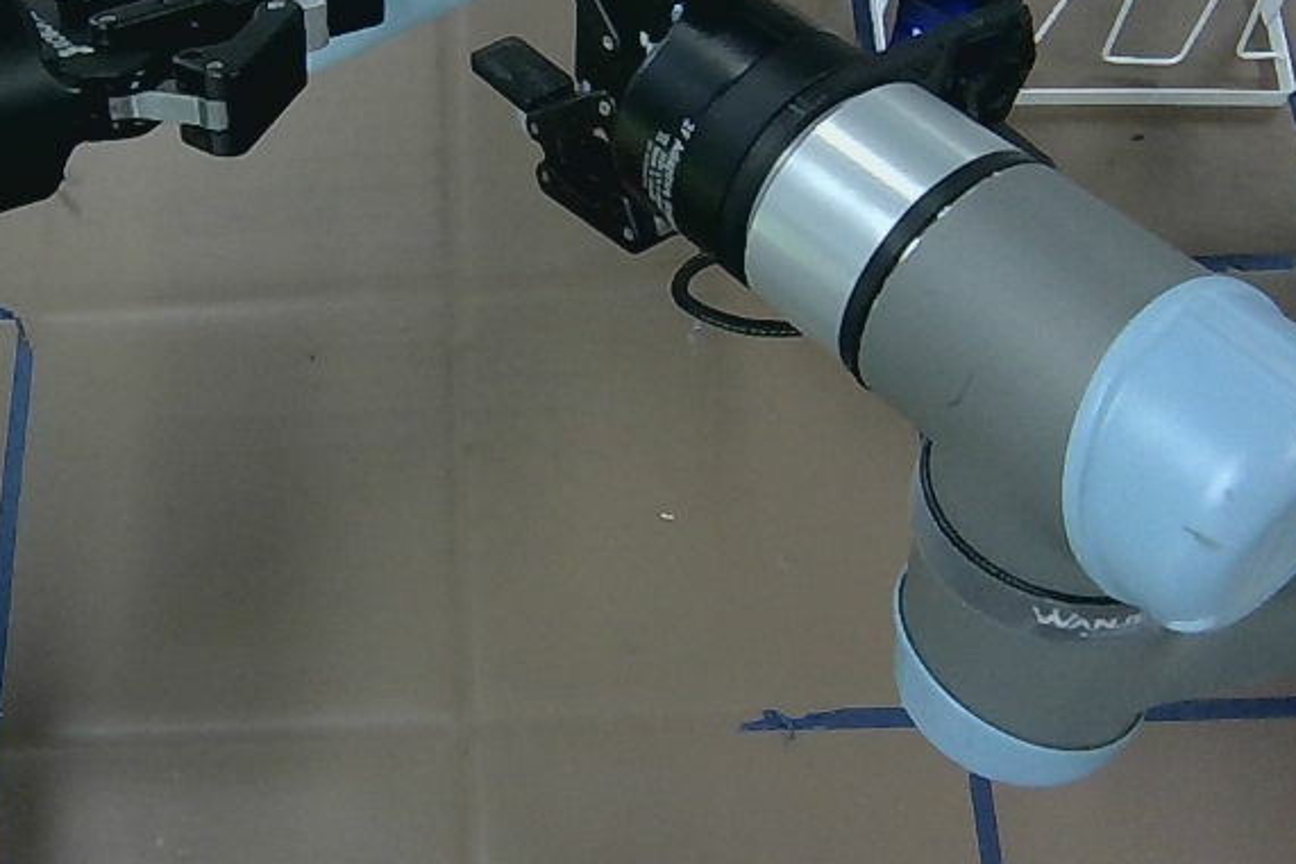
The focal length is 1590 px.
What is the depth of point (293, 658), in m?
0.803
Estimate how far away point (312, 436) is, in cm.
85.9
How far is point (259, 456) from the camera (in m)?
0.855
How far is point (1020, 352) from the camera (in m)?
0.379
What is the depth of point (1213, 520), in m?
0.348
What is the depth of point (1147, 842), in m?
0.748
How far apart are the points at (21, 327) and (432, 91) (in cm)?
27.5
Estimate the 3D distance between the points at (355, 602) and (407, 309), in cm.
16.8
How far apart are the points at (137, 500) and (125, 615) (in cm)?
6.3
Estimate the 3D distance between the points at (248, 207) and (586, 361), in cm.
21.7
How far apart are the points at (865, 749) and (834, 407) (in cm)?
17.8
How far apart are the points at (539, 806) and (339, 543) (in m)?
0.167
